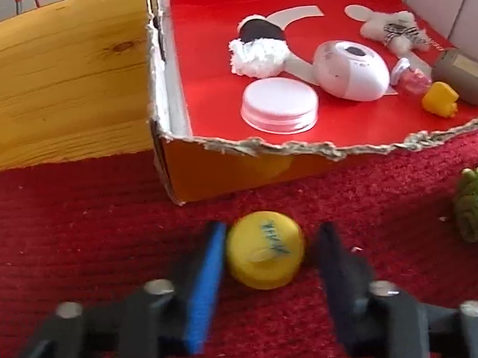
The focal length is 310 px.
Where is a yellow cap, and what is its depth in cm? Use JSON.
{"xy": [266, 257], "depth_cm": 10.9}
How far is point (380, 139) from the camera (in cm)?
16.2
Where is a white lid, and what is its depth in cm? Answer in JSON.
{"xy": [279, 105], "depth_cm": 15.5}
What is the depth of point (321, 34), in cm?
24.3
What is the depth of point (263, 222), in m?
0.12
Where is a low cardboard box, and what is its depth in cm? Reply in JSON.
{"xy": [270, 157], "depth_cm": 11.0}
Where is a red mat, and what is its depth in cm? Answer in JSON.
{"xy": [66, 236], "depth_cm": 11.7}
